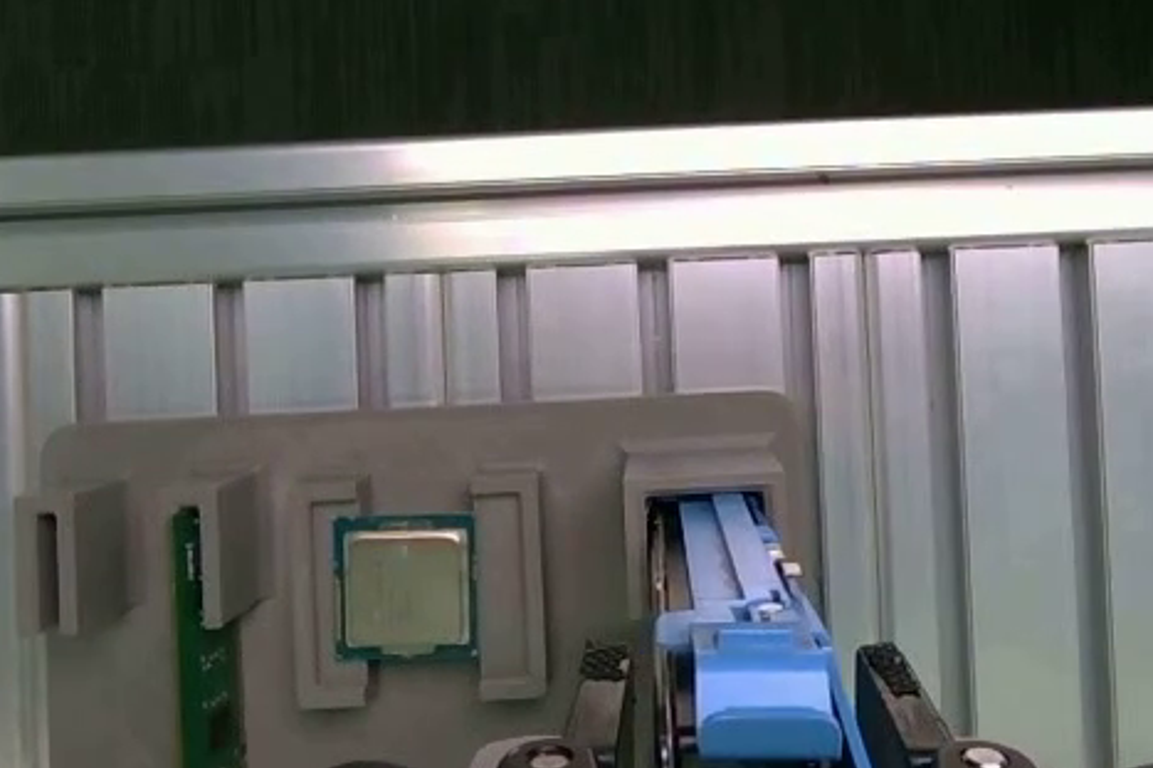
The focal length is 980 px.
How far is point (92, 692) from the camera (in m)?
0.260
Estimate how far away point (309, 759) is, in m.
0.260
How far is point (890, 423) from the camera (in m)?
0.274
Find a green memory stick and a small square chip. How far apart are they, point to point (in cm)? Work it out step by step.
Green memory stick: pixel (208, 650), depth ≈ 24.5 cm
Small square chip: pixel (406, 569), depth ≈ 25.0 cm
Offset in the image plane ≈ 5.3 cm
Depth offset = 25.0 − 24.5 = 0.5 cm
Straight-line distance = √(offset in the image plane² + depth offset²) = √(5.3² + 0.5²) = 5.3 cm
